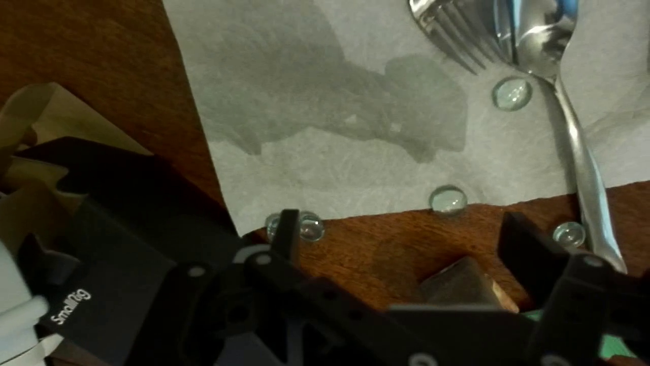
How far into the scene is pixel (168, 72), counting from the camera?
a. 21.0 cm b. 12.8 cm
a
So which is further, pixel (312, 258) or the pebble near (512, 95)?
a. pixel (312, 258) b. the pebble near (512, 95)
a
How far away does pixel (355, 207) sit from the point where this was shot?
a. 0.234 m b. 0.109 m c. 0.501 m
a
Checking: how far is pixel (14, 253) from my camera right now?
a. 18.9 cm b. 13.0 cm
a
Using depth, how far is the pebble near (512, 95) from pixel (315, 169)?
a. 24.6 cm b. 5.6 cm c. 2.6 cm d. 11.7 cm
d
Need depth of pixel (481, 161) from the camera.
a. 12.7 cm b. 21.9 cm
b
